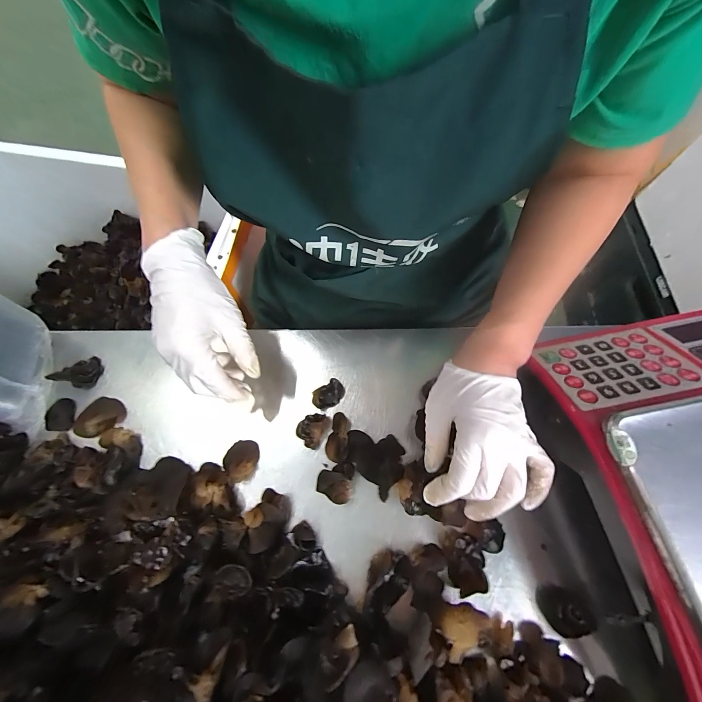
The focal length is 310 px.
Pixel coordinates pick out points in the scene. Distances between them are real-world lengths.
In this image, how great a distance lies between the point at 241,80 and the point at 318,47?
44 mm

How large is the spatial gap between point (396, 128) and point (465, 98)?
0.123 ft

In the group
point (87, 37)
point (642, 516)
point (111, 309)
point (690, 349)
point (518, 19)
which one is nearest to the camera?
point (518, 19)

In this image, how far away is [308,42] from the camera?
15.7 centimetres

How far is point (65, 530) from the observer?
0.26 m

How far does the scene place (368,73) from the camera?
16.2 cm

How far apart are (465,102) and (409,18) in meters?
0.04

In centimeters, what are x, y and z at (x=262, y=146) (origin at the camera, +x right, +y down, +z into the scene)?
(-5.6, -13.0, 19.5)

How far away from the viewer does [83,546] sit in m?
0.26

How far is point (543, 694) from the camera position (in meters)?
0.22

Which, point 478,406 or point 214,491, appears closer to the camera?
point 478,406

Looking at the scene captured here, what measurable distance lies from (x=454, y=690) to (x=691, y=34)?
0.40m

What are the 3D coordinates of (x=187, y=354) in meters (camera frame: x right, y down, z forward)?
(-0.132, 0.003, 0.249)

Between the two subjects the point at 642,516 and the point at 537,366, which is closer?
the point at 642,516

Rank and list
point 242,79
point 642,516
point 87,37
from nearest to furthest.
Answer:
point 242,79, point 642,516, point 87,37

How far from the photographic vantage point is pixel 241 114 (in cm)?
18.0

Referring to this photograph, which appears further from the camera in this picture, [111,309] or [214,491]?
[111,309]

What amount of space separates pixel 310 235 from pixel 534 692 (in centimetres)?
38.2

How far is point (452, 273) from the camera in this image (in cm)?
34.6

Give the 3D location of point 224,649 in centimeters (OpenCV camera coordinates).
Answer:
(-8.7, 20.7, 21.3)

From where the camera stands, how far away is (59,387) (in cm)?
35.1

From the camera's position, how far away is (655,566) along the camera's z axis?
0.20 metres

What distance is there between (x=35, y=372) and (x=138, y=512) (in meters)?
0.20
